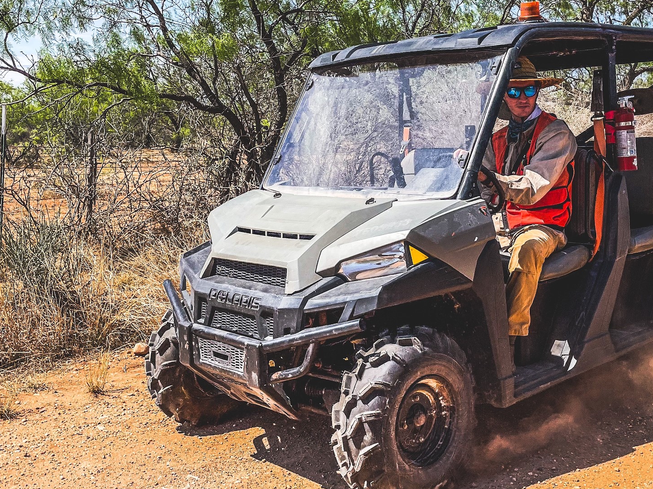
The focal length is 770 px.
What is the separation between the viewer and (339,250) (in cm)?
388

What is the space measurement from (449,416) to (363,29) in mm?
7256

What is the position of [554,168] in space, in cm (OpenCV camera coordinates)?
(137, -46, 448)

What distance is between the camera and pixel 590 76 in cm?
584

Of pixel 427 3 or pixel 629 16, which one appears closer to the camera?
pixel 427 3

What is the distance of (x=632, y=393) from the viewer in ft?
17.5

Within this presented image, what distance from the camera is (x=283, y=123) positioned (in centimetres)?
1054

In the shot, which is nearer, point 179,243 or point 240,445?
point 240,445

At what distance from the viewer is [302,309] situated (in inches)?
148

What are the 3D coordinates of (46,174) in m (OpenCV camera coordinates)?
(-3.07, -0.79, 8.73)

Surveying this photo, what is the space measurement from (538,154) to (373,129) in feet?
3.36

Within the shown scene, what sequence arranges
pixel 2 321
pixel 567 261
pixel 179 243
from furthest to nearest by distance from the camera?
pixel 179 243 → pixel 2 321 → pixel 567 261

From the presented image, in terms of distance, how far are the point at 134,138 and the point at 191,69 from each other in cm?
113

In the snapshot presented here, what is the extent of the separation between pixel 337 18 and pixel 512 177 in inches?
257

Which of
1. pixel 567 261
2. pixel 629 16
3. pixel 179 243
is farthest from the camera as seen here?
pixel 629 16

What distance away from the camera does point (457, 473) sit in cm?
422

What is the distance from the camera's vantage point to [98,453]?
5.02 metres

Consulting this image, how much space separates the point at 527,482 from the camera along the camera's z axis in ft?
13.6

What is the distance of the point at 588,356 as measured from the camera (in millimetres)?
4604

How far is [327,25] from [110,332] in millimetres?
5224

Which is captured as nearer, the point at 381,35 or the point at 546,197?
the point at 546,197

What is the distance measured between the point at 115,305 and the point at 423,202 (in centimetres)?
412

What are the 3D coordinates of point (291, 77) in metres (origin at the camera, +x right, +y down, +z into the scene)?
(-0.47, -2.31, 10.53)
